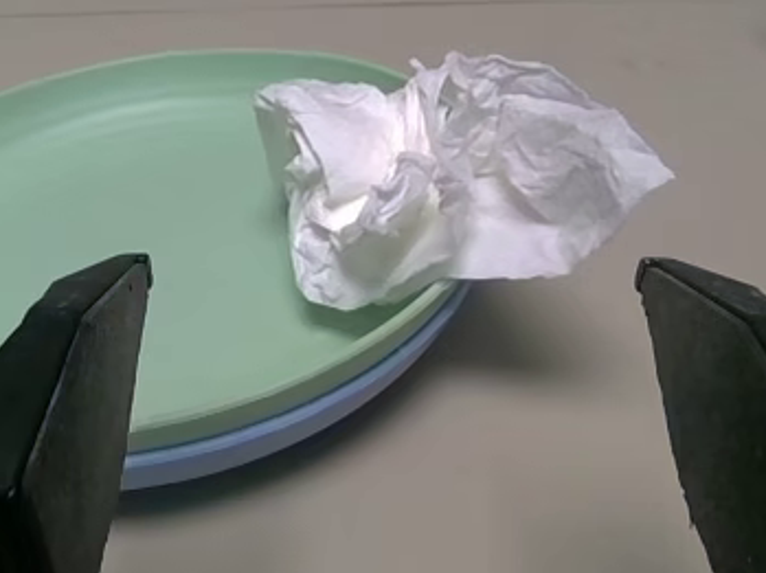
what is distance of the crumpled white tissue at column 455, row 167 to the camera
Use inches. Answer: 6.6 inches
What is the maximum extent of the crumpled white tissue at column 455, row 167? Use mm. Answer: 76 millimetres
